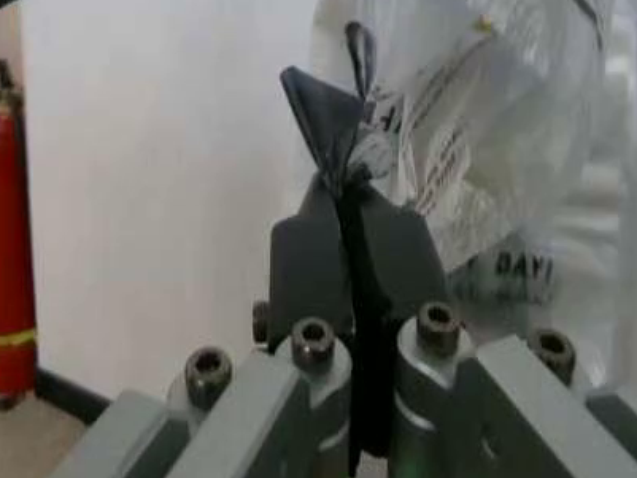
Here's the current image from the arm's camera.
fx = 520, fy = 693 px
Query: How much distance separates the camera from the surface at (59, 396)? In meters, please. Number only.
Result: 0.958
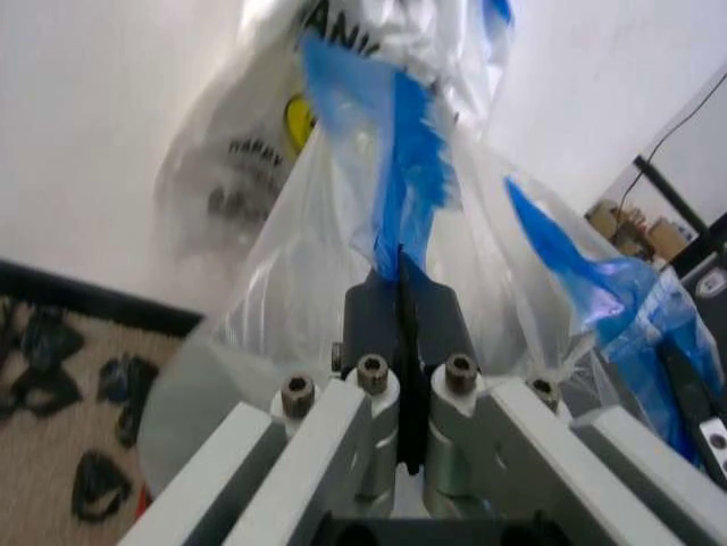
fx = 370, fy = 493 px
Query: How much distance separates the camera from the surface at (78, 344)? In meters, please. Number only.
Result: 0.523
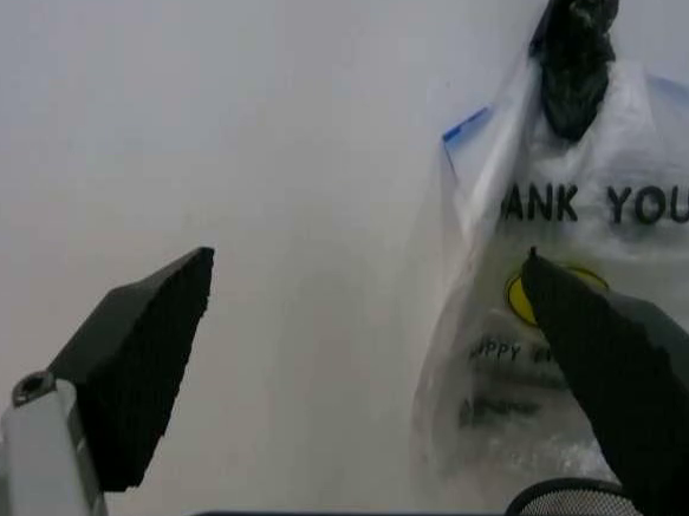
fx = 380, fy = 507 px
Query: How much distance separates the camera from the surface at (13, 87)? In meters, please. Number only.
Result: 0.465
